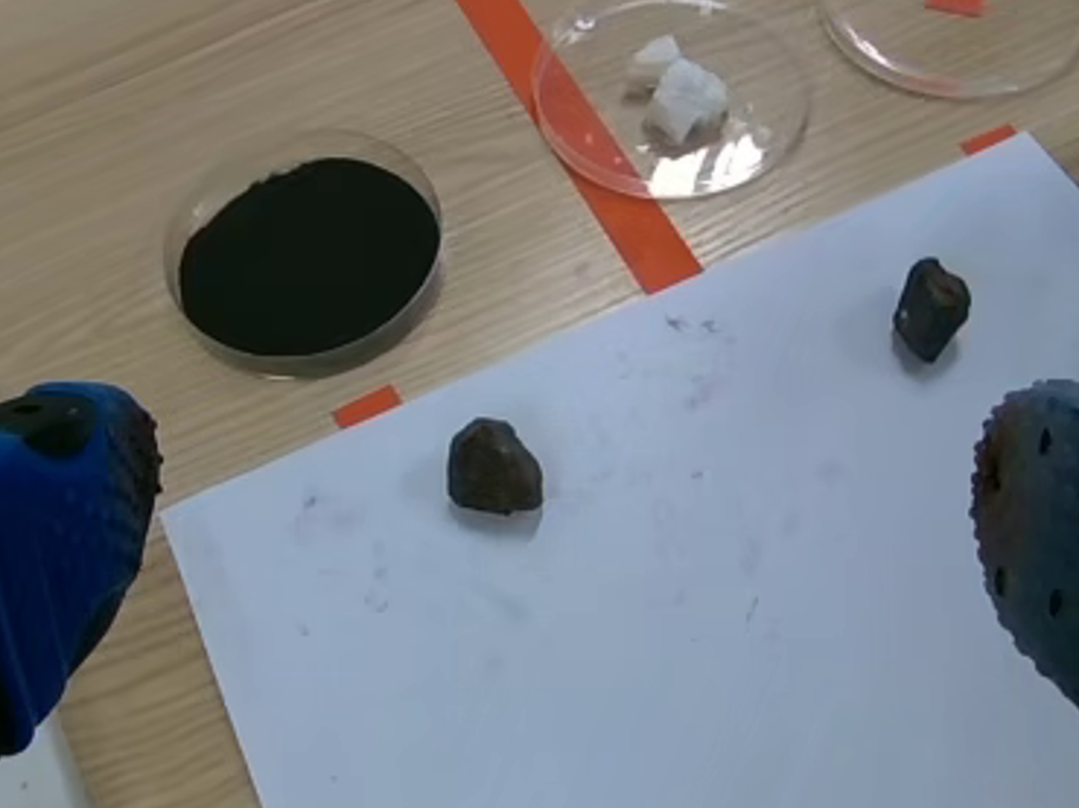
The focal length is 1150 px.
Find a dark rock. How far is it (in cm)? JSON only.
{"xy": [494, 476], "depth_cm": 31.4}
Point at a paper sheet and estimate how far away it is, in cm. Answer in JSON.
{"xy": [680, 803], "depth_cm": 28.6}
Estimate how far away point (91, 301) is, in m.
0.373
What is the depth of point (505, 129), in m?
0.391
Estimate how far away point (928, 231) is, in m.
0.358
